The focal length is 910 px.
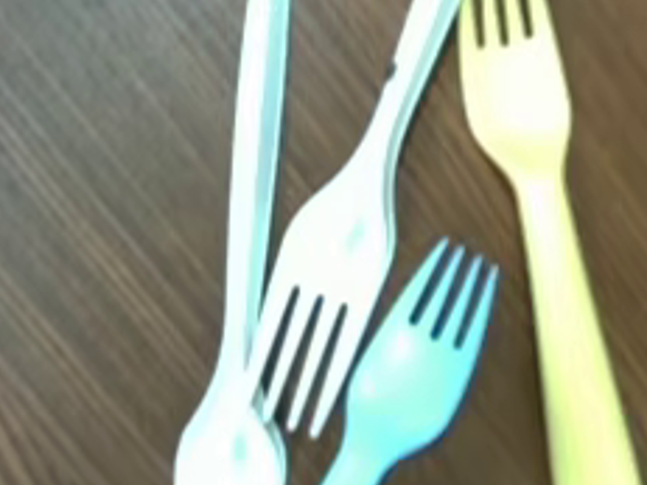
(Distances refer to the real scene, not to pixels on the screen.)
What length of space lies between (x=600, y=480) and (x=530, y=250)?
0.059m

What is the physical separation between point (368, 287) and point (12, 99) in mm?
98

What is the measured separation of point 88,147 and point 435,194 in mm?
87

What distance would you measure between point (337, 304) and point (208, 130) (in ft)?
0.175

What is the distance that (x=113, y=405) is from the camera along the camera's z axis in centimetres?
22.5

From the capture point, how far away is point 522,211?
0.227 m

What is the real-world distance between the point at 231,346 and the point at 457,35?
0.317 feet

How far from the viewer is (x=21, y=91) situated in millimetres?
223

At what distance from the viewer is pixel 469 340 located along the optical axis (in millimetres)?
227

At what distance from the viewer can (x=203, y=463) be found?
0.740 ft

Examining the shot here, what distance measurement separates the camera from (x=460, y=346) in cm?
22.8

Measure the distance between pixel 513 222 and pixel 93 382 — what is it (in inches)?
4.38

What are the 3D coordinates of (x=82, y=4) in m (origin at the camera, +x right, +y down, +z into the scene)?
(-0.059, -0.059, 0.224)

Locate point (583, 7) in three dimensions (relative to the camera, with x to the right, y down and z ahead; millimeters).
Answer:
(68, -61, 231)

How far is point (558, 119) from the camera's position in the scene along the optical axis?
22.8 centimetres

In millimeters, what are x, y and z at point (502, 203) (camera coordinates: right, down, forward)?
(46, -10, 230)

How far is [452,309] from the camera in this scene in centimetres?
22.9

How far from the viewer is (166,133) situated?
0.225 meters
